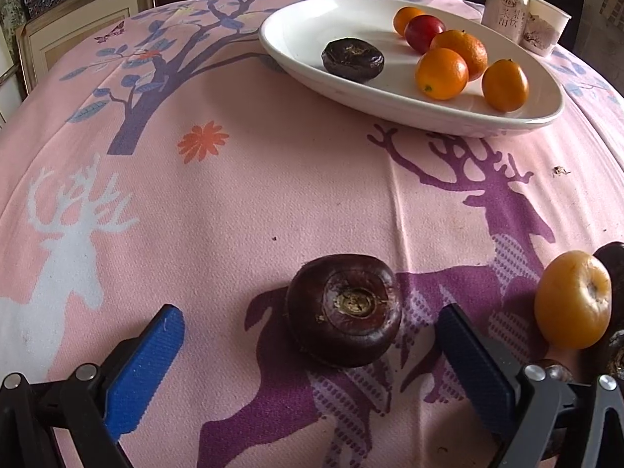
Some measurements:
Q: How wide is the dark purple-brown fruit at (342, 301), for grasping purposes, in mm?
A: 40 millimetres.
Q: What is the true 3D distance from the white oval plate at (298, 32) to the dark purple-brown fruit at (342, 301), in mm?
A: 239 millimetres.
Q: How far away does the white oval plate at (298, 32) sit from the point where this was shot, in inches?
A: 9.2 inches.
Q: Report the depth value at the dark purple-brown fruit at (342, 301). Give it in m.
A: 0.098 metres.
